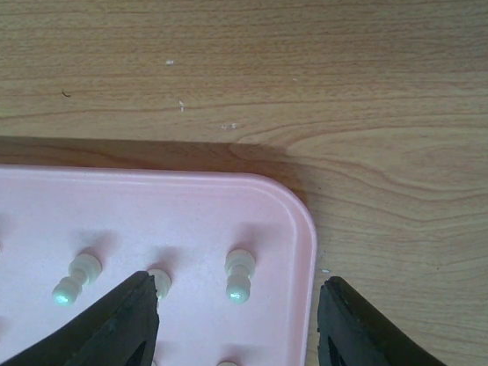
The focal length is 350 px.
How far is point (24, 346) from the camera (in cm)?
20.4
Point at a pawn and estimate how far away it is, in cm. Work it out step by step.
Pixel: (84, 268)
Opposite edges: (56, 303), (95, 257)
Apparent size = √((95 - 56)² + (303 - 257)²) = 60 px
Actual size ≈ 2.8 cm
Depth = focal length · actual size / apparent size = 350 · 2.8 / 60 = 16.3 cm
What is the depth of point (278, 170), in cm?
16.3
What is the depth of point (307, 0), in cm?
14.0
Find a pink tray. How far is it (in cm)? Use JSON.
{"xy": [178, 223], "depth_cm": 17.2}
